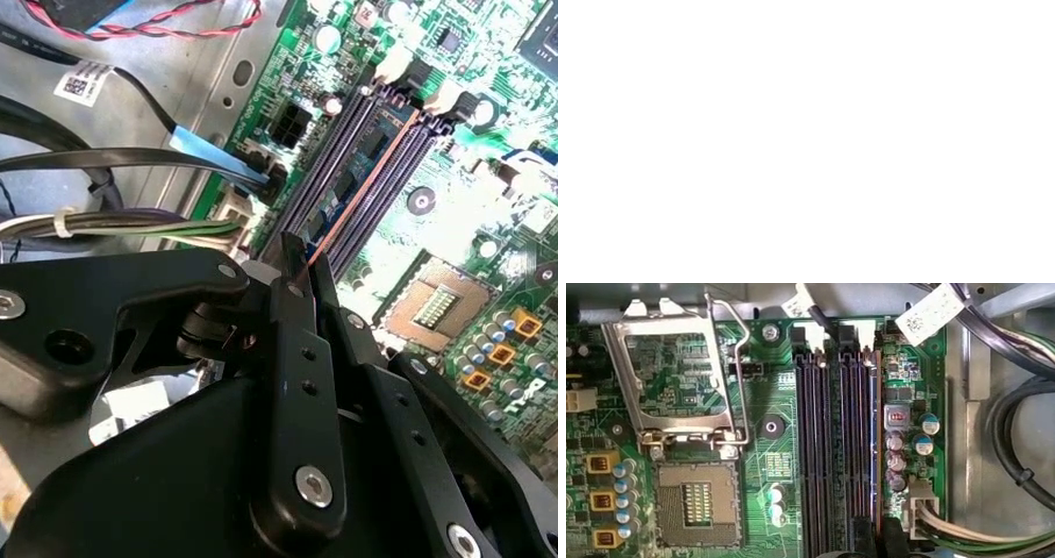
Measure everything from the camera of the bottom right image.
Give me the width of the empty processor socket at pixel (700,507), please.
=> 0.040 meters
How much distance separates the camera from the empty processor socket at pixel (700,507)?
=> 0.201 meters
